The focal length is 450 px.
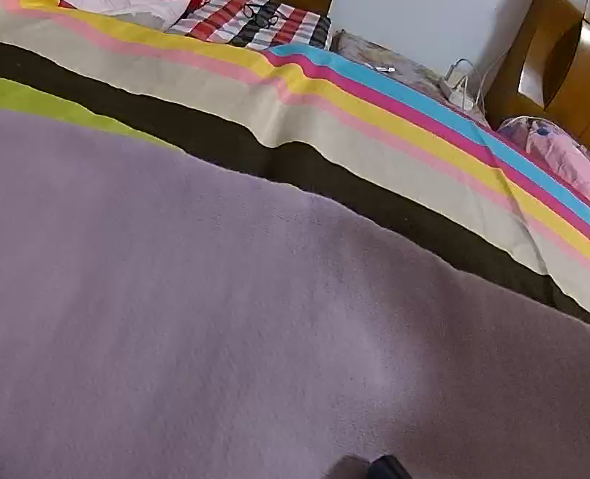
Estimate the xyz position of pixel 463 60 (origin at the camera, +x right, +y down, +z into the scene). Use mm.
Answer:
(603, -628, 1393)

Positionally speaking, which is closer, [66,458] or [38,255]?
[66,458]

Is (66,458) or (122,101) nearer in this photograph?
(66,458)

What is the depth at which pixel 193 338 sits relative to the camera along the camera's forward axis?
108 millimetres

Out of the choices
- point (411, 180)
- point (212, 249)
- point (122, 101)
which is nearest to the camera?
point (212, 249)

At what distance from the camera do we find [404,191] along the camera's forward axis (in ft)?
0.81

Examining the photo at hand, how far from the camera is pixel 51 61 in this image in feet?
0.69

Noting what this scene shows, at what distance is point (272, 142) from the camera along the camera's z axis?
228mm

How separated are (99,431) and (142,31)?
30.1 centimetres

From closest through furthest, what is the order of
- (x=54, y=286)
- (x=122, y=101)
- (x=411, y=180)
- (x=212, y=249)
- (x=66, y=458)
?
(x=66, y=458)
(x=54, y=286)
(x=212, y=249)
(x=122, y=101)
(x=411, y=180)

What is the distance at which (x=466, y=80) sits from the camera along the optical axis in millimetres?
1368

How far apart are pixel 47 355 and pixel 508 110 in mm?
1504

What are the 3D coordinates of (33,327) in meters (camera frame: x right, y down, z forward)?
(-0.065, 0.020, 0.097)

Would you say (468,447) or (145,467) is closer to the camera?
(145,467)

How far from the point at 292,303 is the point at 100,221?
6.0cm

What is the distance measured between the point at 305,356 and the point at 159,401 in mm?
40

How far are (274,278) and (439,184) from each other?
0.611 ft

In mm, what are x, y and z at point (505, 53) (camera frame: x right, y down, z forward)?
(751, -663, 1340)

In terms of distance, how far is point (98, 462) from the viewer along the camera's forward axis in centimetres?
8.3

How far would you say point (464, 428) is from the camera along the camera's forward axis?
119mm

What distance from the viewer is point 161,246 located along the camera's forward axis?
123 mm

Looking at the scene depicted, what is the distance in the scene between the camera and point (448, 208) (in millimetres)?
257
